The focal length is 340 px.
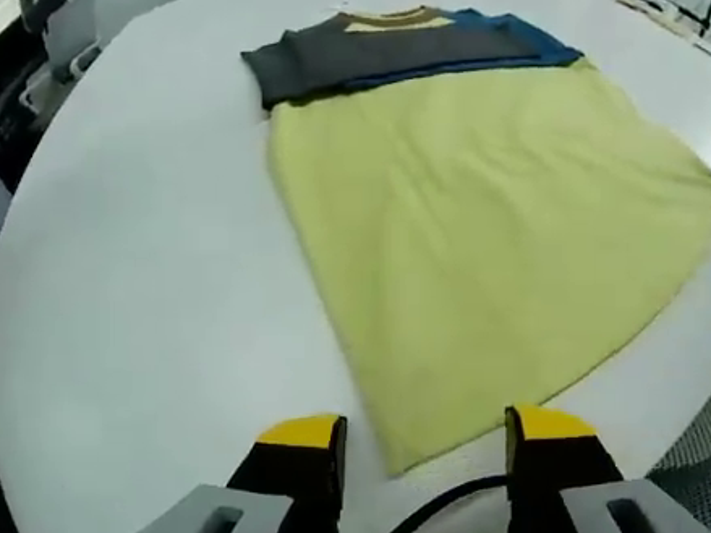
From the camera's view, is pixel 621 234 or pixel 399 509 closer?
pixel 399 509

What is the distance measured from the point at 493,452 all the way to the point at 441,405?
3.0 cm

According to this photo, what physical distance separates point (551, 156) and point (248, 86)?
25.9 centimetres

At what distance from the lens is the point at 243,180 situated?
20.4cm

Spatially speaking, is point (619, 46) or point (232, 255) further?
point (619, 46)

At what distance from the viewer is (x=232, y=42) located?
34.6 cm

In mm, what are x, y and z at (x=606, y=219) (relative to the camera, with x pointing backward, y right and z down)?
(-169, 153, -29)

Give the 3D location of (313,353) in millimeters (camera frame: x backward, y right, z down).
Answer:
(-145, -19, 38)

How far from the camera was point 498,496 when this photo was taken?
0.347ft

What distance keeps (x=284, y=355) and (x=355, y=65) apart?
0.240 metres

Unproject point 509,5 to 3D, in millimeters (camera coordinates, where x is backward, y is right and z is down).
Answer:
(-413, 237, -445)

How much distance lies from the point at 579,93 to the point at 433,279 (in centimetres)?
26.1

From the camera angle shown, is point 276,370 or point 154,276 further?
point 154,276

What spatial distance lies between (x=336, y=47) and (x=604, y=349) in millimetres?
332

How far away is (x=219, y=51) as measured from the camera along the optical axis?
33.6 centimetres

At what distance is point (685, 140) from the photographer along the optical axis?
21.6 centimetres

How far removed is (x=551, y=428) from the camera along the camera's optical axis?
0.079 meters

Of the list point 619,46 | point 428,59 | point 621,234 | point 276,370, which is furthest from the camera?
point 619,46

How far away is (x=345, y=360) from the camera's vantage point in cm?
14.3

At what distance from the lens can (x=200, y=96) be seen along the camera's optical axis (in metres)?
0.274

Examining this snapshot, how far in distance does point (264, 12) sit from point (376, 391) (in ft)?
1.792

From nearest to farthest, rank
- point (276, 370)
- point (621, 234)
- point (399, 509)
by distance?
point (399, 509) → point (276, 370) → point (621, 234)

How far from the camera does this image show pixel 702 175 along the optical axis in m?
0.186
